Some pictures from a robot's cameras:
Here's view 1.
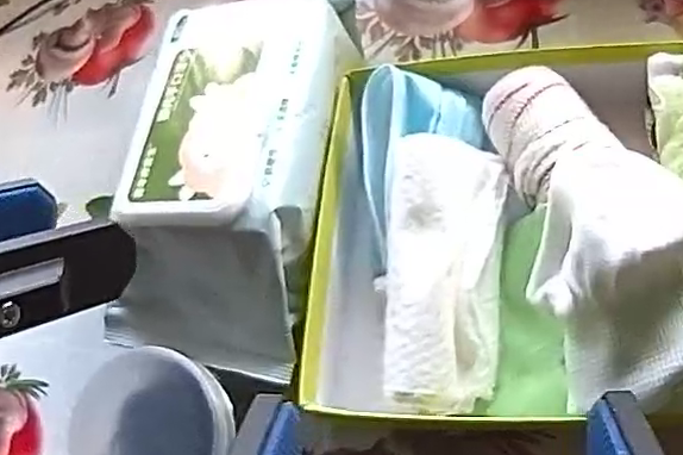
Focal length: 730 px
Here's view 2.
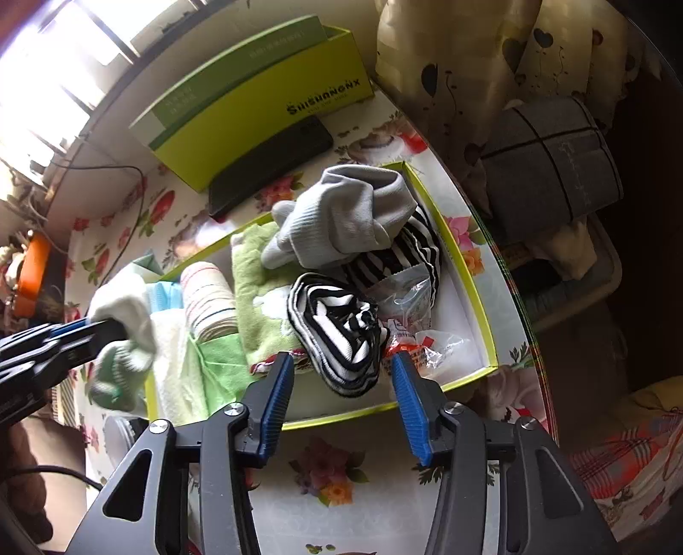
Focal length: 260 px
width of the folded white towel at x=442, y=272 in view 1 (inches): 2
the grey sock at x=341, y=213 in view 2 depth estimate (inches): 6
